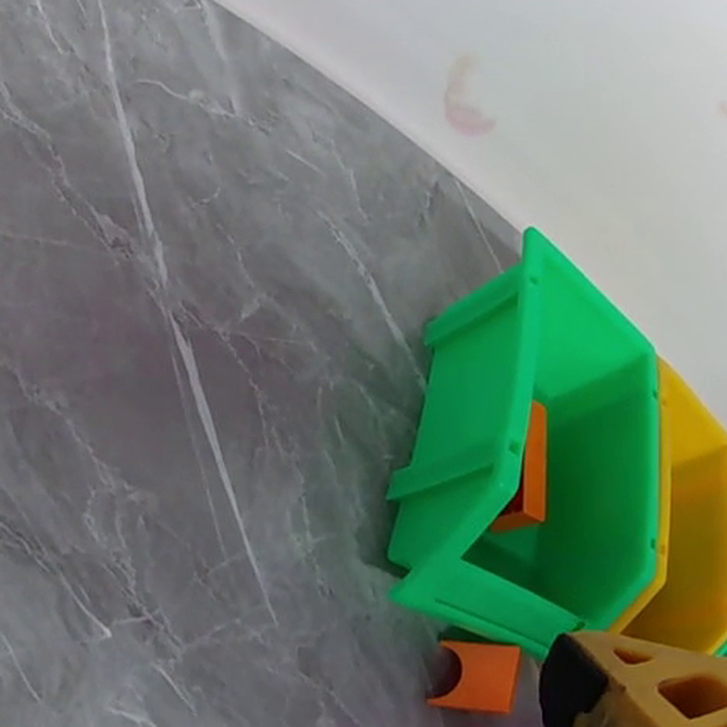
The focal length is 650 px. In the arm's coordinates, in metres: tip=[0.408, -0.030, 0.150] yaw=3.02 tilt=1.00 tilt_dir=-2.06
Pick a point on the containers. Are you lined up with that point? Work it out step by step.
Containers: at (471, 396)
Going straight down, the gripper lands at: (70, 647)
Gap right in the image ≈ 0.159 m
Gap up in the image ≈ 0.109 m
Image right, in the arm's axes = (cos(yaw), sin(yaw)) = (cos(3.02), sin(3.02)) = (-0.993, 0.121)
Image up, in the arm's axes = (-sin(yaw), cos(yaw)) = (-0.121, -0.993)
Move = gap right × image right + gap up × image up = 0.159 × (-0.993, 0.121) + 0.109 × (-0.121, -0.993) = (-0.171, -0.089) m
Goal = tip + move = (0.408, -0.030) + (-0.171, -0.089) = (0.237, -0.119) m
Distance to move = √((-0.171)² + (-0.089)²) = 0.193 m
Lined up (within 0.02 m)? 0.193 ≥ 0.02, so no
